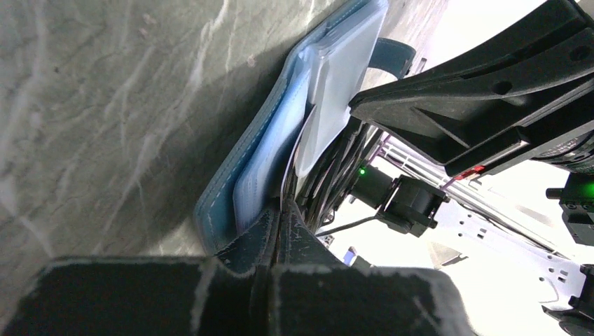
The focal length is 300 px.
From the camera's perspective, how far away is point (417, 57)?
0.49 m

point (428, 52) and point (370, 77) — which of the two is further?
point (428, 52)

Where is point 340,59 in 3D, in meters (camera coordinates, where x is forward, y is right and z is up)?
(0.137, 0.020, 0.050)

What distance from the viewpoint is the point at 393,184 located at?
1.646 ft

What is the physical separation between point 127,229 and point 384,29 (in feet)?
0.70

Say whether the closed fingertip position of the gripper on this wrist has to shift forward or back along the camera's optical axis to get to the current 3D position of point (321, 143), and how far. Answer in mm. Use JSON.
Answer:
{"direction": "forward", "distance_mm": 45}

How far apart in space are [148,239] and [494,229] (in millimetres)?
477

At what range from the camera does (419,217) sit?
1.491ft

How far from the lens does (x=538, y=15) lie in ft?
0.53

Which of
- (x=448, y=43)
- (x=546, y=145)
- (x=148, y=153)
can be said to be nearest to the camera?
(x=148, y=153)

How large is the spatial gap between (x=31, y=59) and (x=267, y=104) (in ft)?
0.24

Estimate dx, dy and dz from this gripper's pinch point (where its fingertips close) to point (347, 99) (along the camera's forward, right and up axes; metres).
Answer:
(0.037, 0.037, 0.061)

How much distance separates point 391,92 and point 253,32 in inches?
4.36

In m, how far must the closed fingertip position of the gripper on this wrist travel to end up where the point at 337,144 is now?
0.12

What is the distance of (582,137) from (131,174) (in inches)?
9.72

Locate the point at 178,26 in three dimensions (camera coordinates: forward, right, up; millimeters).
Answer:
(70, -27, 34)

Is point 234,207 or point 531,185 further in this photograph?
point 531,185

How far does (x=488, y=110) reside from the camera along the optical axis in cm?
18.2

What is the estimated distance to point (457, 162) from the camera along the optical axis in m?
0.20

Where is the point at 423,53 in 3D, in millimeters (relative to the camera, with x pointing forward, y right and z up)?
(534, 226, 207)

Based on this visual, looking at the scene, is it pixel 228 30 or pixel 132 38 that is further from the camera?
pixel 228 30

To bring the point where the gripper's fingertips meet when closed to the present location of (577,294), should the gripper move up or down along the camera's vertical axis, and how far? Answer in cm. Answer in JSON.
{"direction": "down", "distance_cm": 14.2}

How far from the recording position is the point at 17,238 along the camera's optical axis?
0.06 m

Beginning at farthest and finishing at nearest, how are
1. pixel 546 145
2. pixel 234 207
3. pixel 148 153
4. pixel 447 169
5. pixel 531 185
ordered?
1. pixel 531 185
2. pixel 447 169
3. pixel 546 145
4. pixel 234 207
5. pixel 148 153

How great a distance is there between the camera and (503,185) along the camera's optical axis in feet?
2.63

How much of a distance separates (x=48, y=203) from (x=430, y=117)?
0.19m

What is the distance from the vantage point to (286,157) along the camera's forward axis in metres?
0.14
